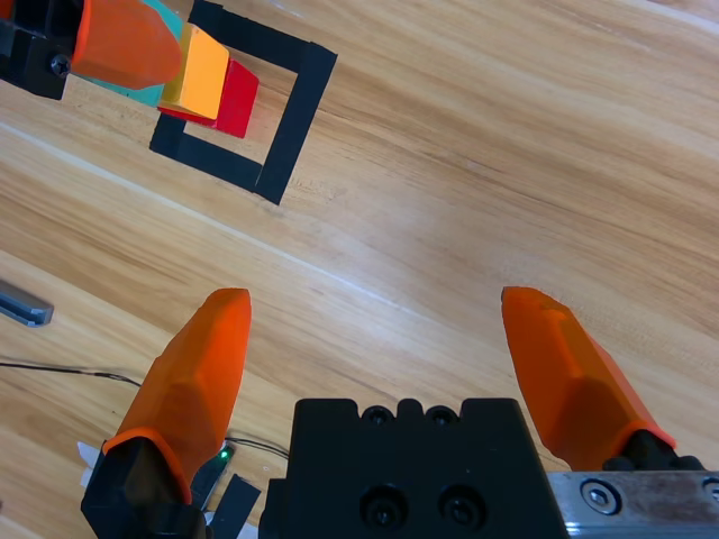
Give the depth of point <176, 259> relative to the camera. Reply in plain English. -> The estimated depth of point <176, 259> from the camera is 31.4 cm.
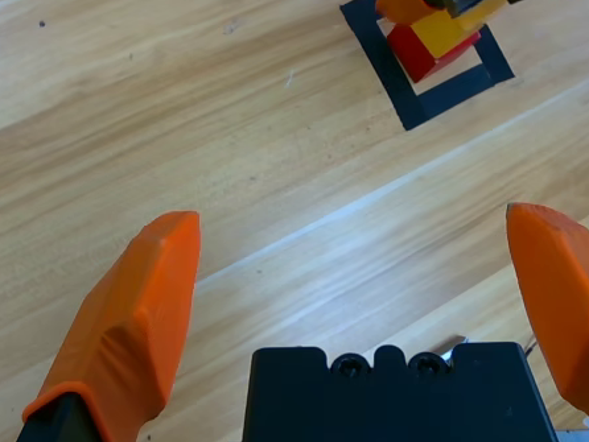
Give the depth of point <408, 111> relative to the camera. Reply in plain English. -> The estimated depth of point <408, 111> from the camera is 36.7 cm.
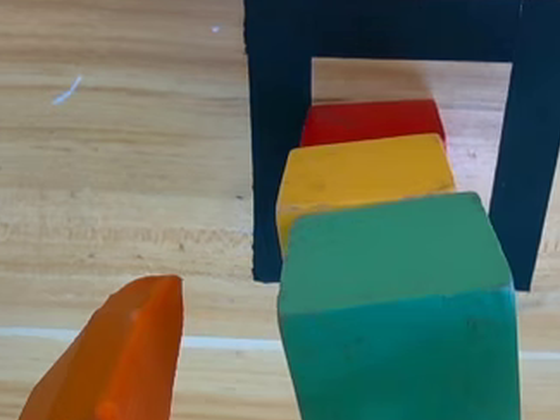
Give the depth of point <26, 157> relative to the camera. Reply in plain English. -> The estimated depth of point <26, 157> from the camera is 24.1 cm.
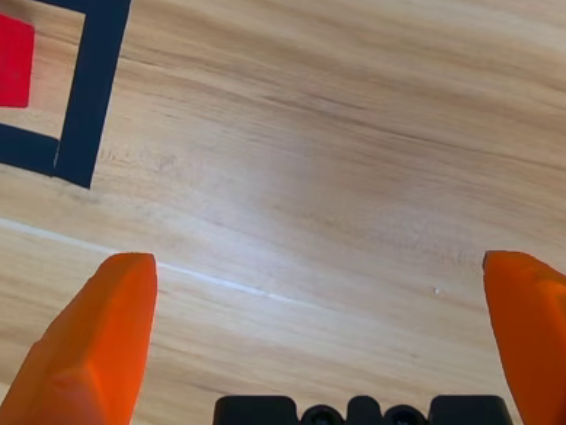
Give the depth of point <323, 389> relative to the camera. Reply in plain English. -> The estimated depth of point <323, 389> from the camera is 30.5 cm.
